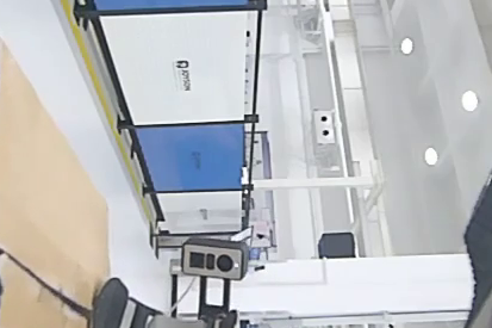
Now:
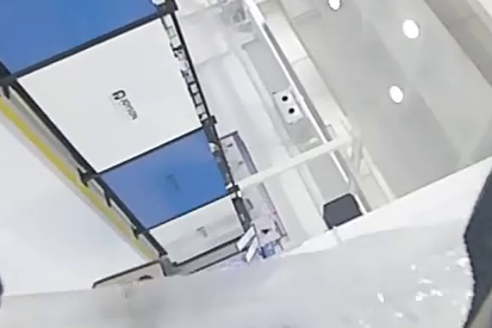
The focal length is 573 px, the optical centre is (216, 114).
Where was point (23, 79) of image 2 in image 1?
[104, 18]
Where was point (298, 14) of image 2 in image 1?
[367, 45]
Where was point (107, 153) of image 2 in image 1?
[149, 111]
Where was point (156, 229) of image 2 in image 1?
[164, 195]
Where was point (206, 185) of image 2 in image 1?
[224, 174]
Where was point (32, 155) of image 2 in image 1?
[87, 89]
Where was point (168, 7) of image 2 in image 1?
[259, 4]
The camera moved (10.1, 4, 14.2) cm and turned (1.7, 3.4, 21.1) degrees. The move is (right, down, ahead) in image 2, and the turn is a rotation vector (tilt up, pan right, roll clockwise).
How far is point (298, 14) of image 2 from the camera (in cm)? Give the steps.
Match in image 1: (367, 45)
Lens distortion: small
With the camera's turn undone = (367, 45) rotated by (-1.7, -3.4, -21.1) degrees = (300, 20)
Disparity in y = 20 - 14 = 6 px, too small to triangulate
Depth ≈ 753.3 cm
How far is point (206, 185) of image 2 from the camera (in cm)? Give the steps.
Match in image 1: (224, 174)
Lens distortion: small
With the camera's turn undone = (224, 174) rotated by (-1.7, -3.4, -21.1) degrees = (215, 190)
Disparity in x = 215 - 206 = 9 px, too small to triangulate
Depth ≈ 518.9 cm
